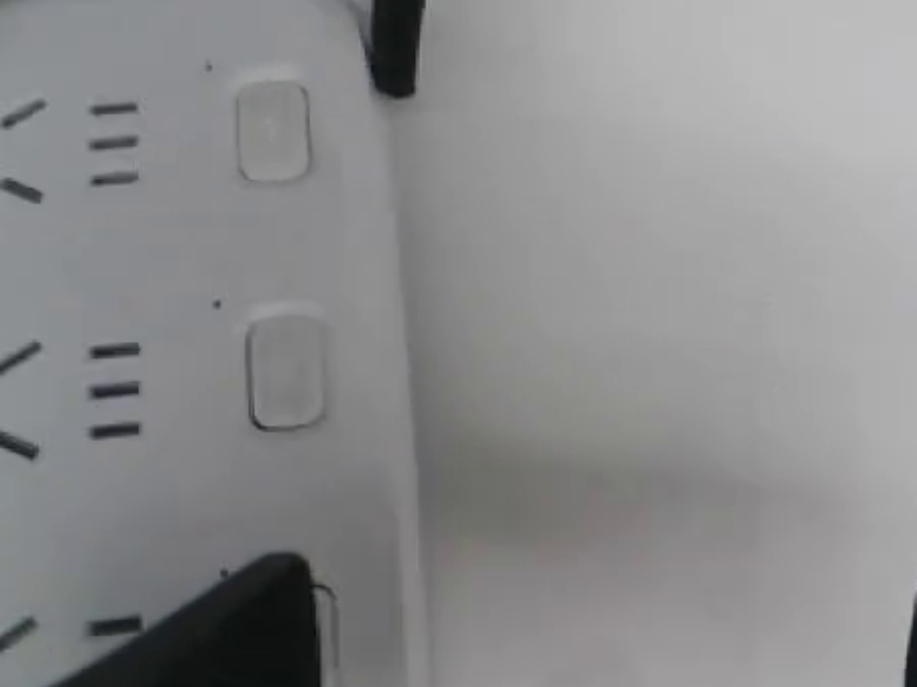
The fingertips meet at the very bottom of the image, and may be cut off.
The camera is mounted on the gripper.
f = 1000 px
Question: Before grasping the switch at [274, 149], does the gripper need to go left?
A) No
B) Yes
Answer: B

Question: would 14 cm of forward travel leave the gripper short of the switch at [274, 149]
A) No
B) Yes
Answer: A

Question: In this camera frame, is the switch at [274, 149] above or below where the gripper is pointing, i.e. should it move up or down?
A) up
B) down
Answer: A

